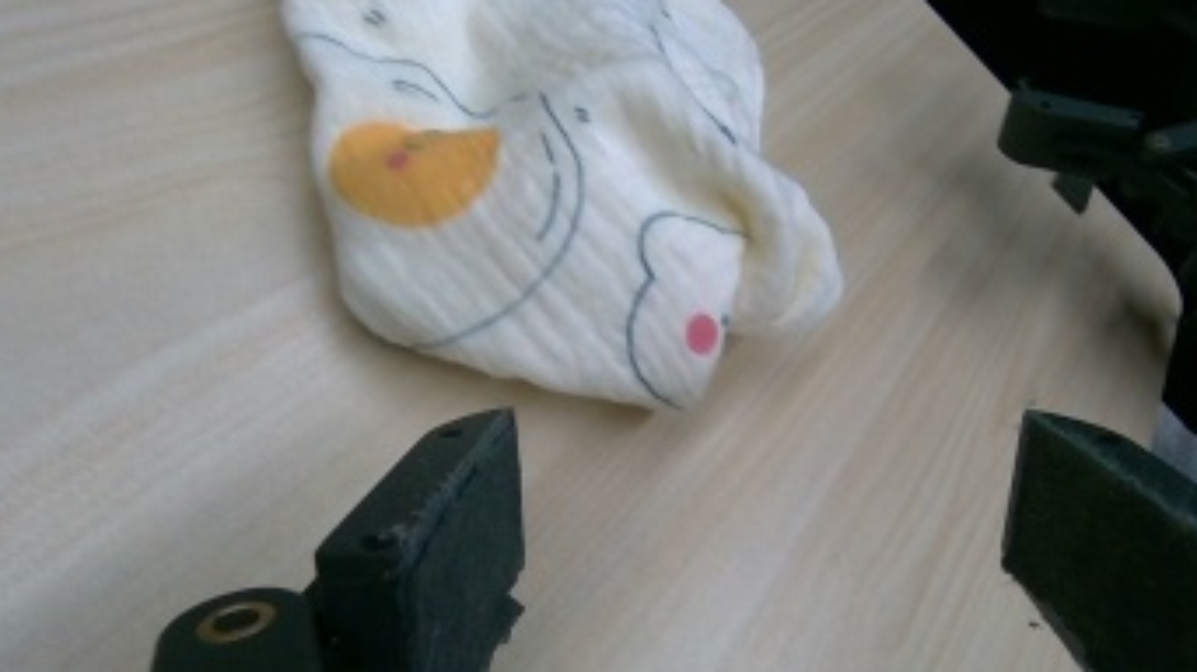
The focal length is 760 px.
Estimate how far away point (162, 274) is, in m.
0.146
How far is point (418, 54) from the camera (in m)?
0.175
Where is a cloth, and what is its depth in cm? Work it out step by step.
Location: (579, 232)
Edges: (323, 201), (806, 201)
Span in pixels = 806 - 323 = 483 px
True span: about 10.4 cm
Distance from the camera = focal length * true span / span in pixels = 760 * 10.4 / 483 = 16.4 cm
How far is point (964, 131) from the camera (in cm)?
34.5
